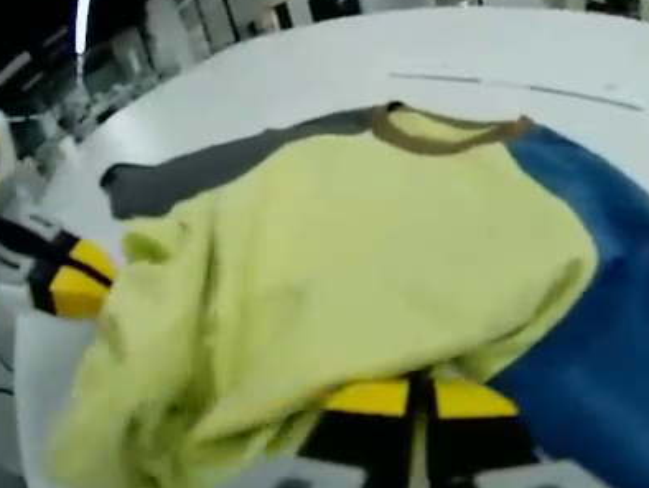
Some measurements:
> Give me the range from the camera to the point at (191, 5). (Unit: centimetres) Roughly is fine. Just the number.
456
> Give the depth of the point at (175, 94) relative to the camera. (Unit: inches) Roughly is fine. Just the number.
37
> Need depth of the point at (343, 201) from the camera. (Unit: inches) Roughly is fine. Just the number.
8
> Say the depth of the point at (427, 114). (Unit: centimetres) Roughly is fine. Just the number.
27
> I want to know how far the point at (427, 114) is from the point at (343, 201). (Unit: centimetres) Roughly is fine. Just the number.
13
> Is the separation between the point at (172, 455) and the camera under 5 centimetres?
No.
